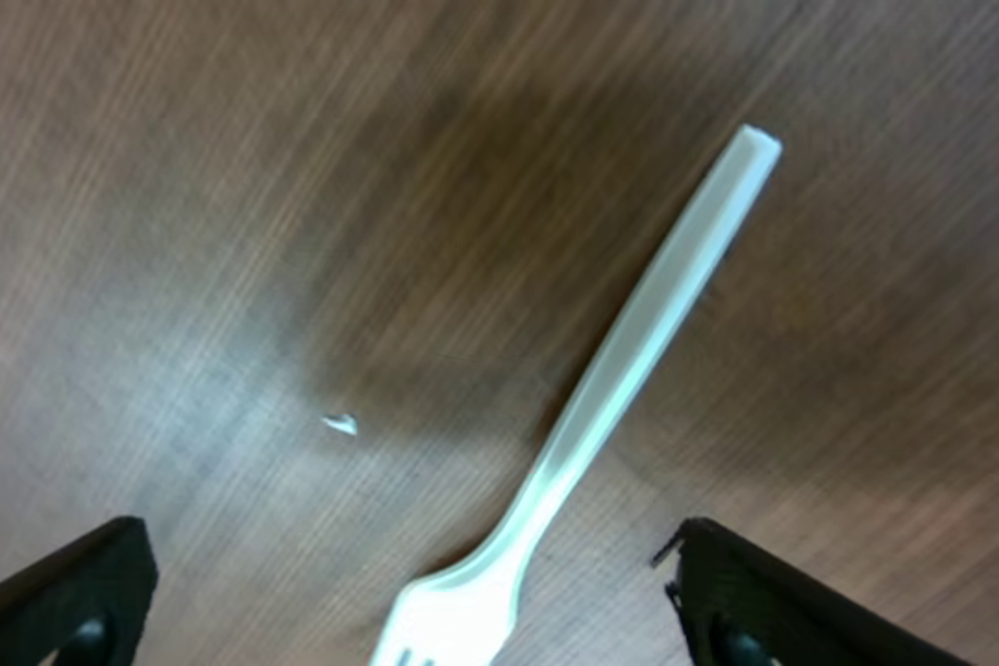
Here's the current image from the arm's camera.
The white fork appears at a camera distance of 15 cm.
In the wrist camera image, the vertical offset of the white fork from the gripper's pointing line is 6 cm down.
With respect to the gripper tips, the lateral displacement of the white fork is 1 cm right.
